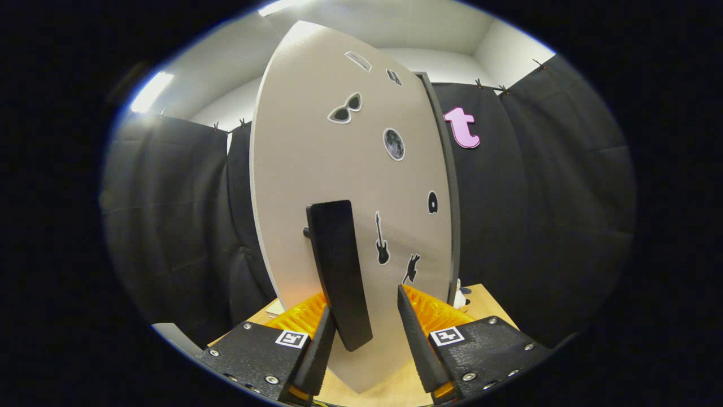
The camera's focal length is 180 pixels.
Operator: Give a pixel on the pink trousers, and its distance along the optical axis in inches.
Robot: I don't see the pink trousers anywhere in the frame.
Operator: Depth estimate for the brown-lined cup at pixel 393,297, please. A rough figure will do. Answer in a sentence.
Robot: I don't see any brown-lined cup in this image.
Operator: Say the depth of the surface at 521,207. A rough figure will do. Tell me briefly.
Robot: Around 30 in.
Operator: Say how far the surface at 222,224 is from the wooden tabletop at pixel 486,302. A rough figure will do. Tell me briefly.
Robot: Around 58 in.
